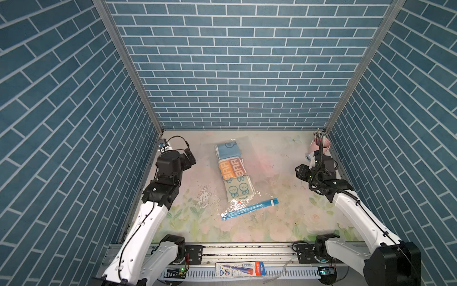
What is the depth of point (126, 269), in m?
0.387
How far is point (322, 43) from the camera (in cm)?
84.0
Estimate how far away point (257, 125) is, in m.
1.248
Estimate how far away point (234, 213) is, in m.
0.865
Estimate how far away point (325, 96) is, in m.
1.070
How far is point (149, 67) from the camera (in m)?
0.923
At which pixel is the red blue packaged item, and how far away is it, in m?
(247, 268), 0.710 m
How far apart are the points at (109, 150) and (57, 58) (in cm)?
37.2
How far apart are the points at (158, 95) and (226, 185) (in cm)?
67.5
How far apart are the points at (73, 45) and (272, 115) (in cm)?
100.2
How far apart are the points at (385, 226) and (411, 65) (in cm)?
67.7
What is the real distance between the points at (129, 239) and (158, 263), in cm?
16.5
